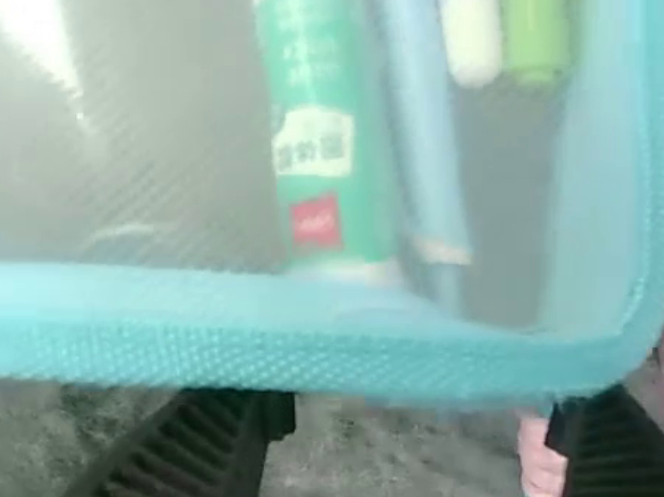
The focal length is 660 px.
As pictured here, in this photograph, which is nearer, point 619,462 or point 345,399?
point 619,462

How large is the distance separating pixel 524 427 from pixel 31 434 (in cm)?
13.9

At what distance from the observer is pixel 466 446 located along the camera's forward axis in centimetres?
18.3

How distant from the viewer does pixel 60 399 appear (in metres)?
0.189

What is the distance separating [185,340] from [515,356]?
5.3 centimetres

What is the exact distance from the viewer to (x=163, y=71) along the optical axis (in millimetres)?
147

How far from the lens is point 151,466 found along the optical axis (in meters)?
0.088

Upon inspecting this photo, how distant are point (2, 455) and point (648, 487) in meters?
0.176

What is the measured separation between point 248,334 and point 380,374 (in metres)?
0.023

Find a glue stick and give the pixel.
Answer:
(312,123)

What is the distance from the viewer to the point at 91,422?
190mm

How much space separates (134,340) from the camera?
0.354 feet

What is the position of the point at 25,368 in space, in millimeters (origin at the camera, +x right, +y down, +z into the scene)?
(-49, 19, 108)

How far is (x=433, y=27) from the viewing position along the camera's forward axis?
0.477 feet

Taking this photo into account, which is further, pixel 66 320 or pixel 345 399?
pixel 345 399

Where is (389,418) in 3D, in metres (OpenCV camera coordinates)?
(0.016, 0.047, 0.183)

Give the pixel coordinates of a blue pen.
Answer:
(406, 123)

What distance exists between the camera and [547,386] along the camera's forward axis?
104 millimetres

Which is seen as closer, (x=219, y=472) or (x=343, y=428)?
(x=219, y=472)
